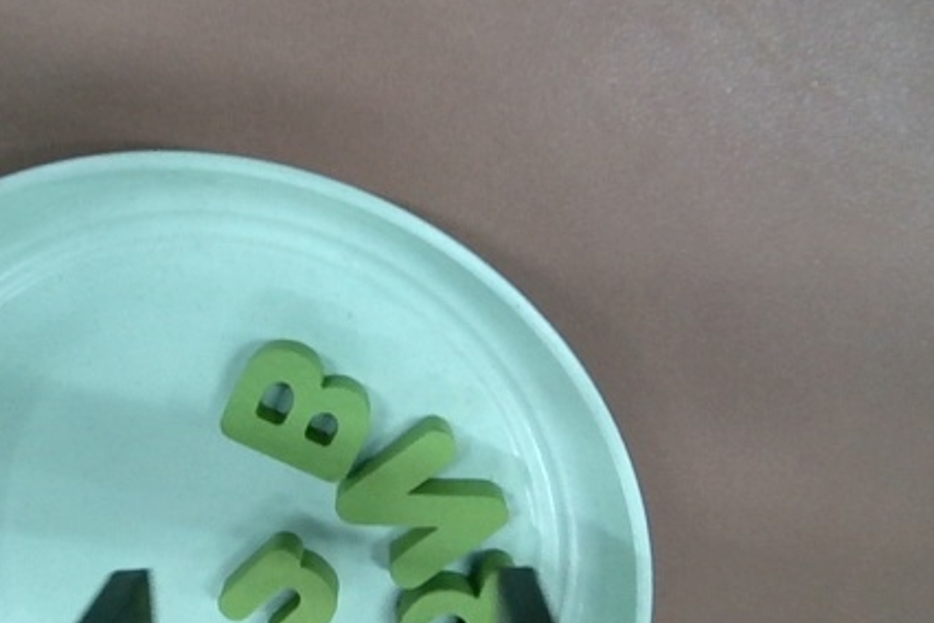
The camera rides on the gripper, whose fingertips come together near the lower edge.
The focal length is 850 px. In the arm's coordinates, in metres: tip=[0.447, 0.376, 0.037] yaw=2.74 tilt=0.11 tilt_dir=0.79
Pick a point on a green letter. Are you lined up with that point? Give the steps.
Green letter: pixel (303, 417)
Where the gripper would land: (336, 519)
Error right in the image ≈ -0.006 m
Error up in the image ≈ 0.025 m
Image right, in the arm's axes = (cos(yaw), sin(yaw)) = (cos(2.74), sin(2.74)) = (-0.920, 0.391)
Image up, in the arm's axes = (-sin(yaw), cos(yaw)) = (-0.391, -0.920)
Move = error right * image right + error up * image up = -0.006 * (-0.920, 0.391) + 0.025 * (-0.391, -0.920) = (-0.004, -0.025) m
New position = tip + move = (0.447, 0.376) + (-0.004, -0.025) = (0.443, 0.351) m
Distance to move = sqrt((-0.004)^2 + (-0.025)^2) = 0.025 m
Lined up (within 0.02 m)? 0.025 >= 0.02, so no
